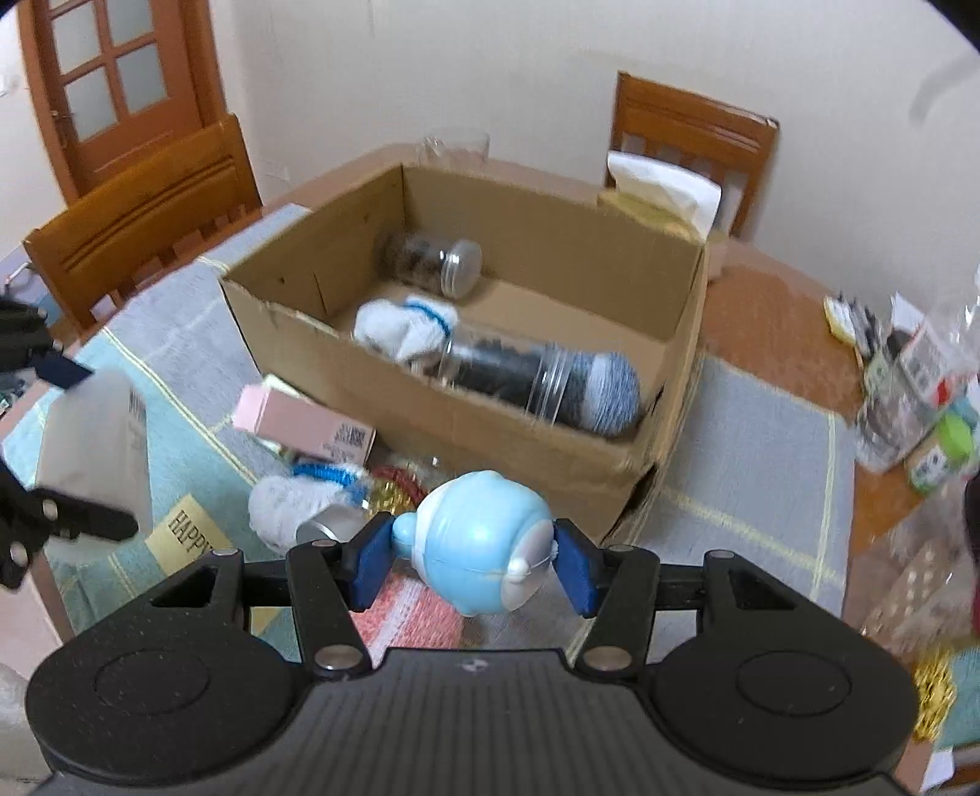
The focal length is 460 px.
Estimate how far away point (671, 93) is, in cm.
73.8
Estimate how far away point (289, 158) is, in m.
1.541
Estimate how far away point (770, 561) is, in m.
0.249
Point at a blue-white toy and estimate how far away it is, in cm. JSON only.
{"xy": [478, 540], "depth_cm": 11.4}
